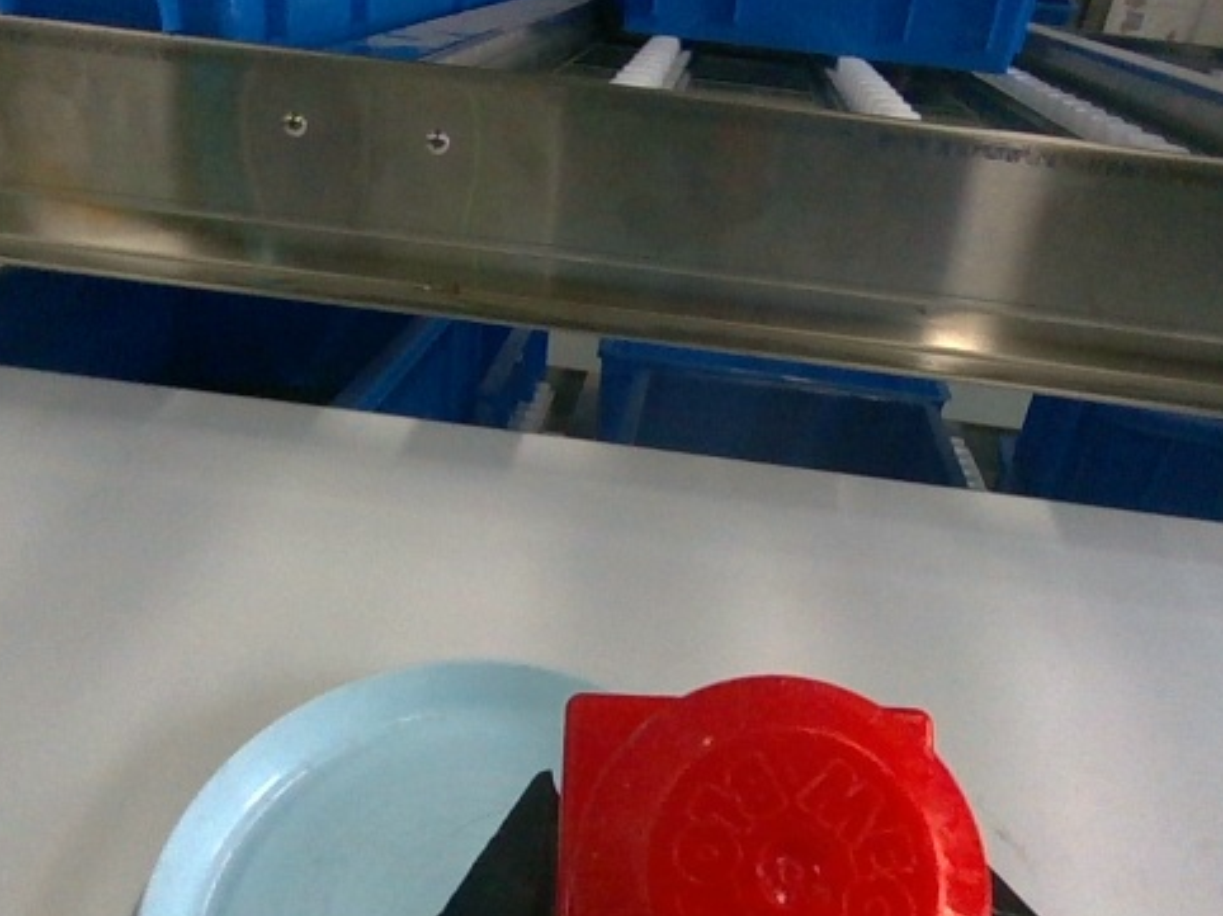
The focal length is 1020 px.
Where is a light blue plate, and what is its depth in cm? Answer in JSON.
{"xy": [308, 869], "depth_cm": 32.2}
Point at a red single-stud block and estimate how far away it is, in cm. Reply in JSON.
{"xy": [775, 914], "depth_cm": 6.7}
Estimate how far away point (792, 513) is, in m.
0.492
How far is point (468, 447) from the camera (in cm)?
51.1
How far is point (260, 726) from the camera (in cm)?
36.7
